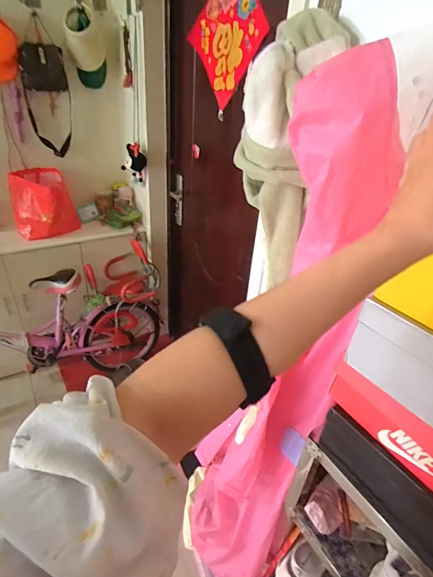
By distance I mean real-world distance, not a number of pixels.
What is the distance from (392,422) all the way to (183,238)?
1.419 meters

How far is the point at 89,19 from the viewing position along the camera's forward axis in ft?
4.827

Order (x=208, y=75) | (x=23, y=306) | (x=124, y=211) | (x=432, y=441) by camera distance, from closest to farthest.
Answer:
1. (x=432, y=441)
2. (x=208, y=75)
3. (x=23, y=306)
4. (x=124, y=211)

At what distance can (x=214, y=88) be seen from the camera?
1.257 m

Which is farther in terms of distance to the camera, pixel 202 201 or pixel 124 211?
pixel 124 211

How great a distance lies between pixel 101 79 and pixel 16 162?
0.578 m

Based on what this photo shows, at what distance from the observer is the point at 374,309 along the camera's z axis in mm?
491

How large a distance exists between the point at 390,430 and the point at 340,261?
422 millimetres

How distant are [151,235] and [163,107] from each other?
0.615 meters

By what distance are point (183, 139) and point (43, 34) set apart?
690mm

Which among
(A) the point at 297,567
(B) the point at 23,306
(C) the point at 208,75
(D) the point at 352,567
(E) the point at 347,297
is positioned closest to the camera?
(E) the point at 347,297

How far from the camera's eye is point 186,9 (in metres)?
1.312

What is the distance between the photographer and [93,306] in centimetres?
173.6

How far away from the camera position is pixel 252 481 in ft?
2.554

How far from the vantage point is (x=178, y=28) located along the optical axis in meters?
1.351

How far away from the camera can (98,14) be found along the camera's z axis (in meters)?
1.493

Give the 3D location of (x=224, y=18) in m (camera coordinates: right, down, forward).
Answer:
(0.025, -0.881, 1.132)

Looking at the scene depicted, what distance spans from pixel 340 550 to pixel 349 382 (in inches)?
14.77

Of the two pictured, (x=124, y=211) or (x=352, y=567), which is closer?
(x=352, y=567)

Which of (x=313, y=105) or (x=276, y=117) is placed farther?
(x=276, y=117)

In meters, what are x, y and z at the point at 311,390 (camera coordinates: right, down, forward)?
(0.203, 0.219, 0.727)

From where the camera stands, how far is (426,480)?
1.597ft

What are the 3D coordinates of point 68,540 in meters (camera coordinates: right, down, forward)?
(-0.071, 0.121, 0.157)
